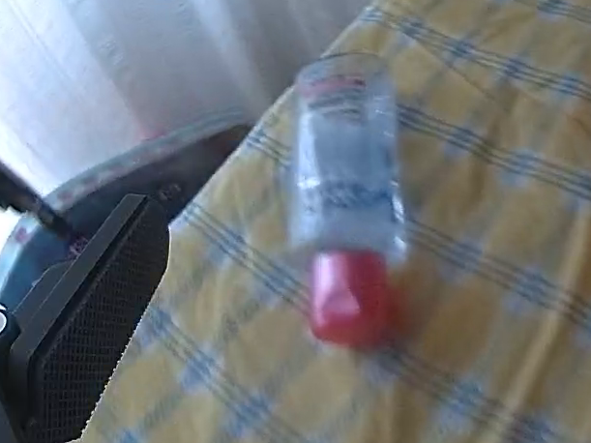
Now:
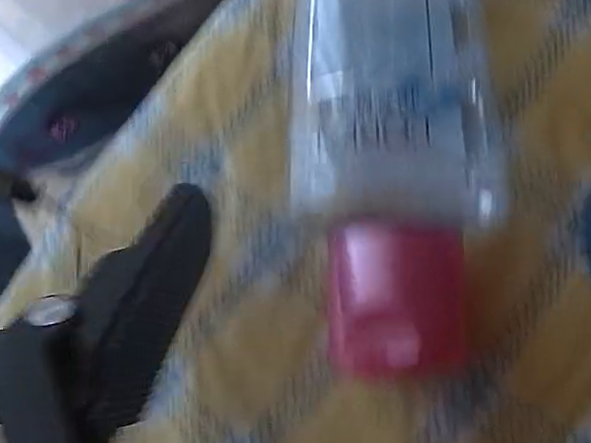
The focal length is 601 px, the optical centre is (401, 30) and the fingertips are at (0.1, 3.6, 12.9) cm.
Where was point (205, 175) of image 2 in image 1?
[233, 243]
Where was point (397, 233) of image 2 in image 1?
[350, 259]
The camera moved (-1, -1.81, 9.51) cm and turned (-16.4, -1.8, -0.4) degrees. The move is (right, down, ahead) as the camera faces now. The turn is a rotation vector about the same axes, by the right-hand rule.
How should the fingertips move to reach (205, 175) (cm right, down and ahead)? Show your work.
In image 1: (233, 243)
Lens distortion: too large to triangulate
Estimated depth ~ 13.7 cm
Right of the camera ~ -4.7 cm
Down from the camera ~ 3.5 cm
Offset = (right, down, depth) - fingertips = (-4.7, 3.5, 13.7) - (0.1, 3.6, 12.9) = (-4.8, -0.1, 0.8) cm
Between the fingers? maybe
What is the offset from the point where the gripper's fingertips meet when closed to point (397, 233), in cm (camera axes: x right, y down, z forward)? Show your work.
In image 1: (350, 259)
Lens distortion: too large to triangulate
Estimated depth ~ 10.2 cm
Right of the camera ~ -0.1 cm
Down from the camera ~ 3.6 cm
Offset = (right, down, depth) - fingertips = (-0.1, 3.6, 10.2) - (0.1, 3.6, 12.9) = (-0.2, 0.0, -2.7) cm
Between the fingers? maybe
